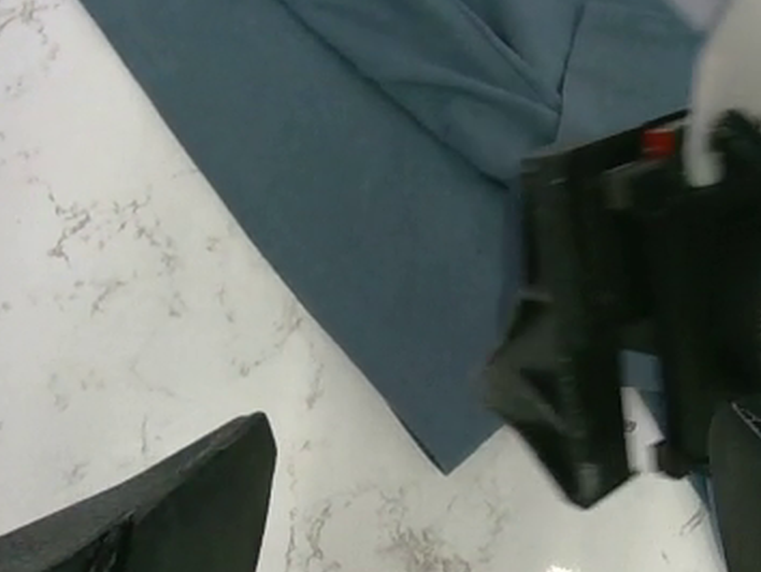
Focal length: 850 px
Q: Give me the range from the camera to the cloth at column 360, row 48. Use m.
A: approximately 0.410 m
Q: Left or right: which way must the jaws travel to line up with the cloth at column 360, row 48?
A: left
